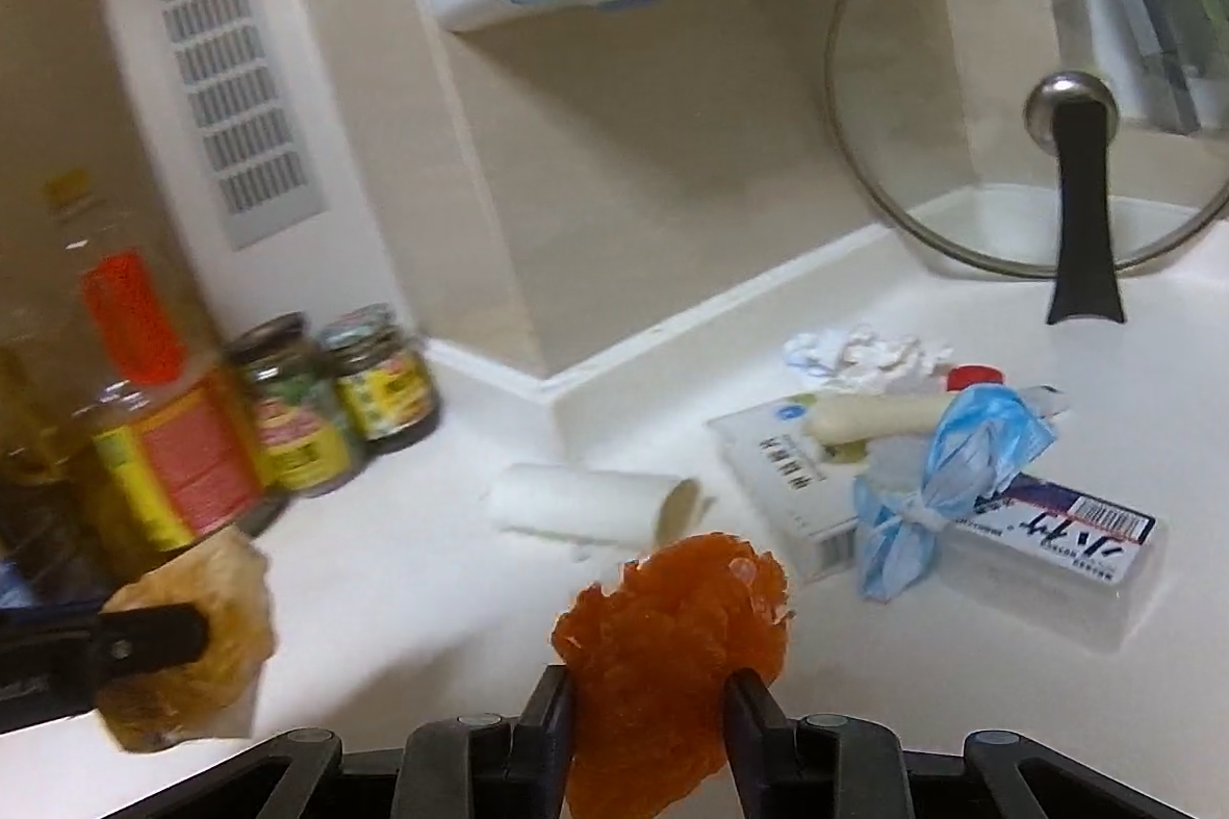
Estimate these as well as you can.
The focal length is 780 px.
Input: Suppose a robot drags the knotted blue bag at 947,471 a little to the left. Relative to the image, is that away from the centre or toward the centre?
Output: toward the centre
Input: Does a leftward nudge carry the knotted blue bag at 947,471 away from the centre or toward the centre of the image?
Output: toward the centre
